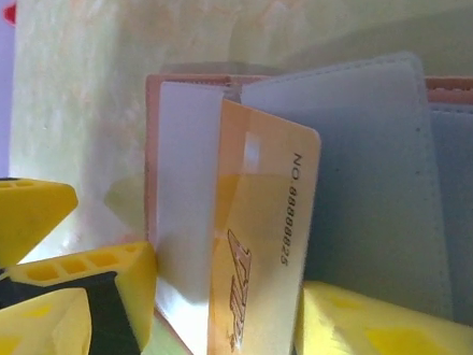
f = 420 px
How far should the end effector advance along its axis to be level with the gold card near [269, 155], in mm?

Around 17 millimetres.

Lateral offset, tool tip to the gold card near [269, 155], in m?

Right 0.018 metres.

